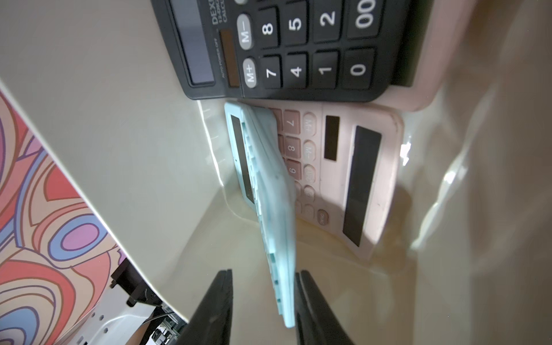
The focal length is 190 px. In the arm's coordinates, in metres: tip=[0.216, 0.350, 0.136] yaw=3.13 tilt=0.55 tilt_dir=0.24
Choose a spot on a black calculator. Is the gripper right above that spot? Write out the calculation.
Black calculator: at (303, 49)
Going straight down, the gripper lands at: (274, 271)
Offset right in the image ≈ -0.023 m (as if seen from straight overhead; perspective puts the point's pixel right of the landing spot)
Offset up in the image ≈ 0.088 m
Image right, in the arm's axes = (cos(yaw), sin(yaw)) = (cos(3.13), sin(3.13)) = (-1.000, 0.012)
Image up, in the arm's axes = (-sin(yaw), cos(yaw)) = (-0.012, -1.000)
Move = offset right × image right + offset up × image up = -0.023 × (-1.000, 0.012) + 0.088 × (-0.012, -1.000) = (0.022, -0.088) m
Target = tip + move = (0.216, 0.350) + (0.022, -0.088) = (0.238, 0.262) m
Length of the move = √(0.022² + (-0.088)²) = 0.091 m
Lined up (within 0.02 m)? 0.091 ≥ 0.02, so no
